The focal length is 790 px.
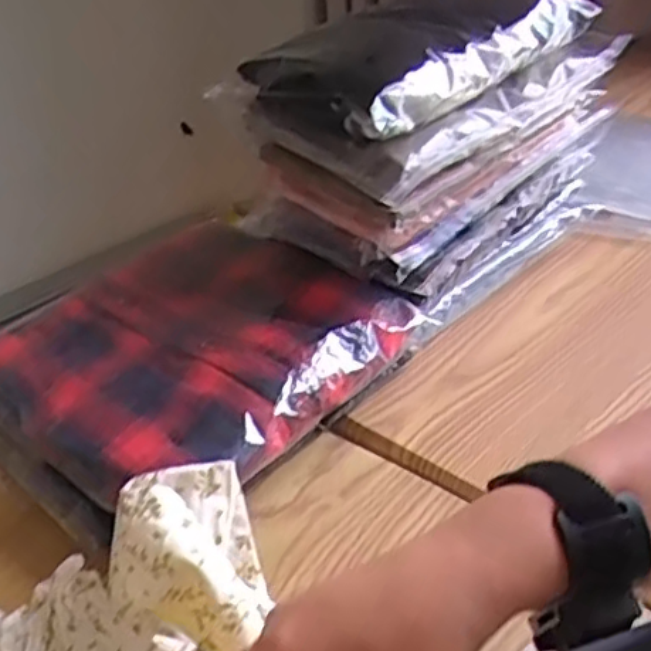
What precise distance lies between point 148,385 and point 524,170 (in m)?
0.39

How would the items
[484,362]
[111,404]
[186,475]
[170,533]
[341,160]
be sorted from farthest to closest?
[484,362], [341,160], [111,404], [186,475], [170,533]

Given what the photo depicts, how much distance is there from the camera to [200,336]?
0.57 meters

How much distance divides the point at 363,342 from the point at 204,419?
0.432ft

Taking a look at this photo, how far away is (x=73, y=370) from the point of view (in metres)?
0.55

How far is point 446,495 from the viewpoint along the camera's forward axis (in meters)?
0.53

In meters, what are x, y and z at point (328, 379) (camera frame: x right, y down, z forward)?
(0.002, 0.037, 0.545)

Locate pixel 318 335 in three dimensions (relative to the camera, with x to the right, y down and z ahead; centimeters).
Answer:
(-0.5, 0.7, 57.2)

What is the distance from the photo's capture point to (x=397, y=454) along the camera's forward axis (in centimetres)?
55.8

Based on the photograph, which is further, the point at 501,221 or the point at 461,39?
the point at 501,221

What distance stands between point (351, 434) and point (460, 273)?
0.17m

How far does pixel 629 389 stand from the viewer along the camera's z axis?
59.7 cm

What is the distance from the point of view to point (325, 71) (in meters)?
0.57

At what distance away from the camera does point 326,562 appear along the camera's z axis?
0.48 metres

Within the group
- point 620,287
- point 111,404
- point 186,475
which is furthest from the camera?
point 620,287

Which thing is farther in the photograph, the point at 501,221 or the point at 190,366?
the point at 501,221

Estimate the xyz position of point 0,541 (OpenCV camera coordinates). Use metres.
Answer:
(-0.208, 0.138, 0.507)

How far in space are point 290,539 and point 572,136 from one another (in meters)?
0.46

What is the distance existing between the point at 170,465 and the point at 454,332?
29.5cm

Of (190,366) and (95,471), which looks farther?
(190,366)

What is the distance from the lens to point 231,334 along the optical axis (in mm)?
570

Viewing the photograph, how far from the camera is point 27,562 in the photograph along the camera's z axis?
48.7cm
